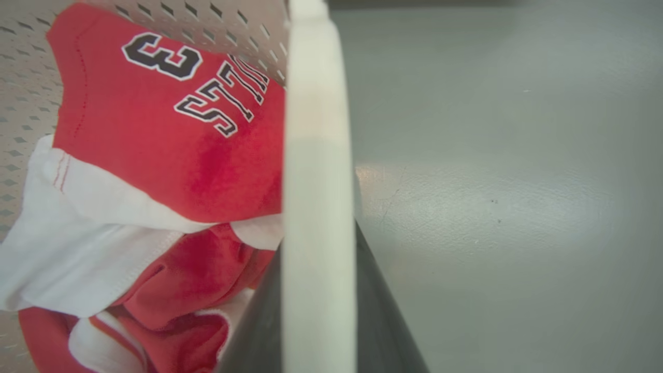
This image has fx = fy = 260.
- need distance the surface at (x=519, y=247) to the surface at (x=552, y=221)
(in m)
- 0.026 m
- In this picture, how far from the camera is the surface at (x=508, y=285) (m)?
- 0.161 m
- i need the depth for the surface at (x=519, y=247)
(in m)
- 0.160 m
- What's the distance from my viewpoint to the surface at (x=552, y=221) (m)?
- 0.157 m
